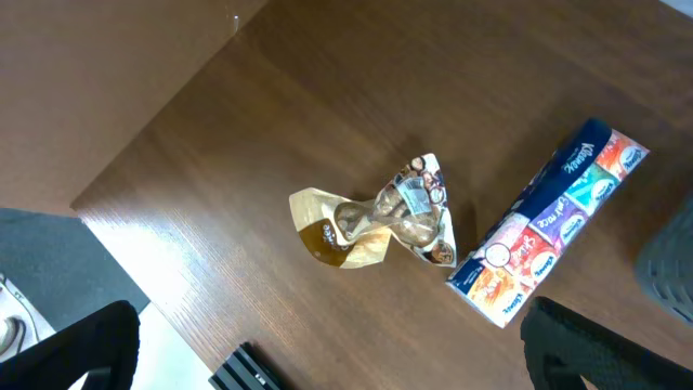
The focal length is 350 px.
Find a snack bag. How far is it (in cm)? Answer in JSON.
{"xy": [344, 228], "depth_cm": 43.7}
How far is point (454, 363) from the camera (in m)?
0.43
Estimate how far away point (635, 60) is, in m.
0.48
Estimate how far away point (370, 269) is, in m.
0.47
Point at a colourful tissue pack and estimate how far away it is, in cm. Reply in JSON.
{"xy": [496, 277], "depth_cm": 39.2}
